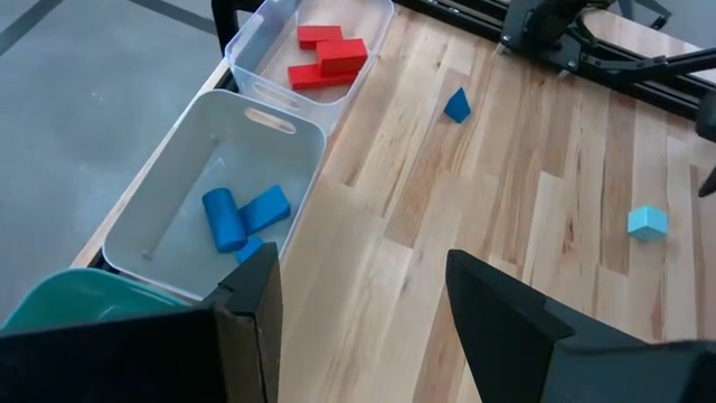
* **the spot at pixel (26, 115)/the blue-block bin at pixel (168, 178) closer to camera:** blue-block bin at pixel (168, 178)
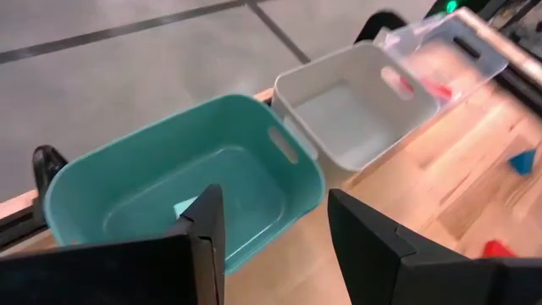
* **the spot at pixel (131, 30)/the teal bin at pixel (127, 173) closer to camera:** teal bin at pixel (127, 173)
